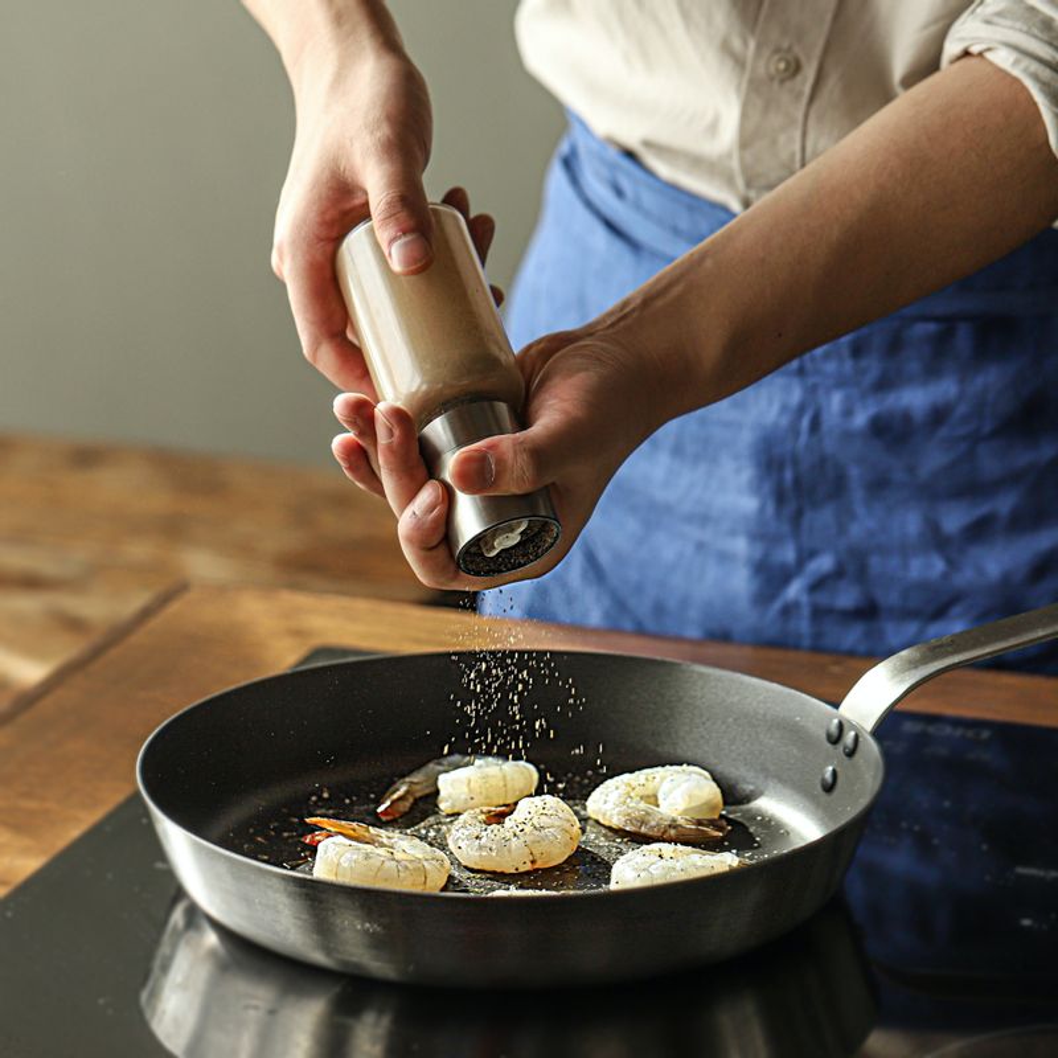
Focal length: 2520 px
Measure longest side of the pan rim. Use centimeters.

It's 25.0cm long.

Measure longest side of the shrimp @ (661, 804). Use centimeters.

It's 5.2cm long.

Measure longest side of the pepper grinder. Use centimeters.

It's 14.2cm long.

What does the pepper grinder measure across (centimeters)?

Close to 5.2cm.

